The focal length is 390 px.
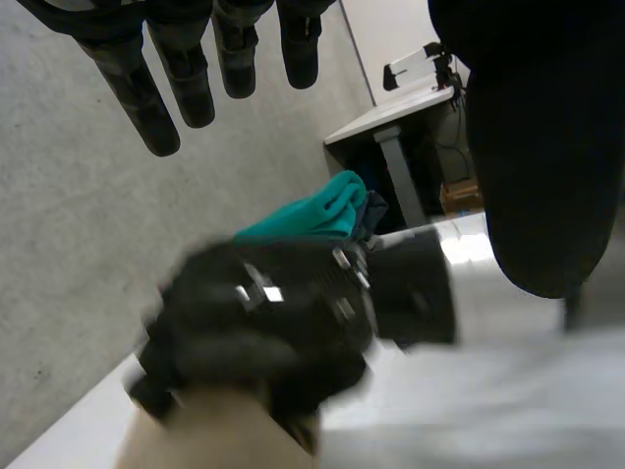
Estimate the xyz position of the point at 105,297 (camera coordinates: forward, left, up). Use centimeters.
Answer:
(71.9, 38.8, -11.8)

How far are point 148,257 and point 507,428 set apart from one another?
2.409 ft

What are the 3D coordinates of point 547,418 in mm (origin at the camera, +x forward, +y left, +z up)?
(292, -181, -141)

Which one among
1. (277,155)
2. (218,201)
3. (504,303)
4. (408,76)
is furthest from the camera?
(408,76)

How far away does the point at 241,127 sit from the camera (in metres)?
1.229

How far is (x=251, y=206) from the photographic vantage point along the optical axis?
1186 mm

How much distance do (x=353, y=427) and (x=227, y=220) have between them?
0.801m

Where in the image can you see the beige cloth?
(205, 432)

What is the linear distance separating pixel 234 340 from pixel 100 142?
0.770m

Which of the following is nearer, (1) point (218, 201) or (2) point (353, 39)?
(1) point (218, 201)

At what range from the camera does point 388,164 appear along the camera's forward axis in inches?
68.44

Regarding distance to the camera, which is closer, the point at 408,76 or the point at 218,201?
the point at 218,201

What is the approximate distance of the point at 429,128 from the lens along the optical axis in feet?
7.017

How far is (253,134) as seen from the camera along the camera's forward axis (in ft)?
4.192

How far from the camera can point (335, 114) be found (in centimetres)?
199.4

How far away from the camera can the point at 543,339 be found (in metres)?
0.363

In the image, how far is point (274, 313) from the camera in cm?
17.0

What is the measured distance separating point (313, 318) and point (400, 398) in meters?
0.244
